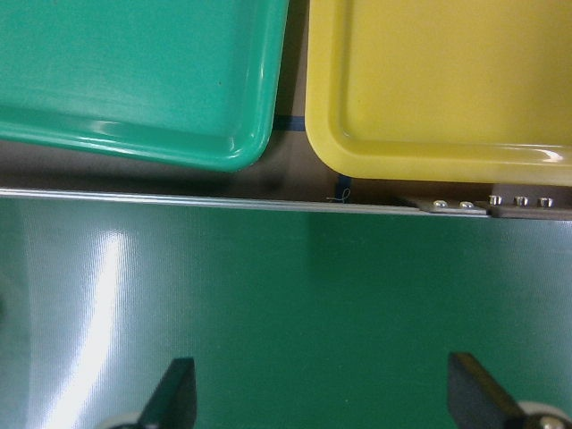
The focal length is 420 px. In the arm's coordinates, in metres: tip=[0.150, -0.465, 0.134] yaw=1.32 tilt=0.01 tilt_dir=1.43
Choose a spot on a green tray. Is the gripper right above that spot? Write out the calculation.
Green tray: at (146, 79)
Where the gripper would land: (308, 305)
Error right in the image ≈ -0.101 m
Error up in the image ≈ 0.134 m
Image right, in the arm's axes = (cos(yaw), sin(yaw)) = (cos(1.32), sin(1.32)) = (0.248, 0.969)
Image up, in the arm's axes = (-sin(yaw), cos(yaw)) = (-0.969, 0.248)
Move = error right × image right + error up × image up = -0.101 × (0.248, 0.969) + 0.134 × (-0.969, 0.248) = (-0.155, -0.065) m
Target = tip + move = (0.150, -0.465) + (-0.155, -0.065) = (-0.005, -0.530) m
Distance to move = √((-0.155)² + (-0.065)²) = 0.168 m
Lined up (within 0.02 m)? 0.168 ≥ 0.02, so no
